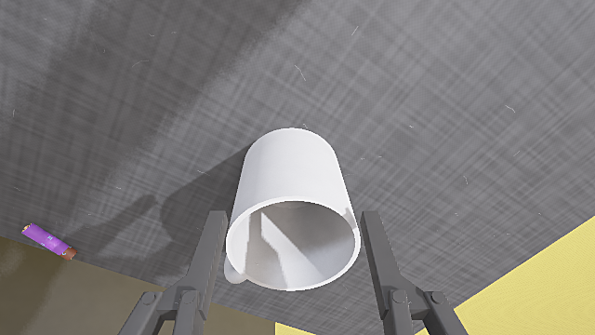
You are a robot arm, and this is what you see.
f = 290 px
Which is the more faraway one, the point at (507, 86) or the battery seen at (49, 241)? Answer in a sentence.
=> Looking at the point at (507, 86) and the battery seen at (49, 241), the one further back is the battery seen at (49, 241).
Report the depth value at the mug seen at (291, 228). Answer in a sentence.
=> From where the picture was taken, the mug seen at (291, 228) is about 0.229 metres away.
I want the one farther from the camera, the point at (592, 286) or the point at (548, 185). Answer in a sentence.
=> Depth comparison of the point at (592, 286) and the point at (548, 185): the farther is the point at (592, 286).
At what distance from the camera does the point at (152, 44) appear? Answer in a sentence.
=> The camera depth at the point at (152, 44) is 0.180 metres.
Estimate depth: the point at (402, 104). Answer in a sentence.
=> The range from the camera to the point at (402, 104) is 0.208 metres.
Which sits further from the lens, the point at (562, 145) or the point at (495, 261)? Answer in a sentence.
=> Of the point at (495, 261) and the point at (562, 145), the one with the larger depth is the point at (495, 261).
If I drew a straight line from the mug seen at (291, 228) to the battery seen at (49, 241), how long would it be? Answer in a sentence.
=> The battery seen at (49, 241) lies at a distance from the mug seen at (291, 228) of about 0.217 metres.
Tell me the distance between the point at (592, 286) and the point at (402, 104). Answer in a sentence.
=> As the crow flies, the point at (592, 286) to the point at (402, 104) is 2.667 metres.
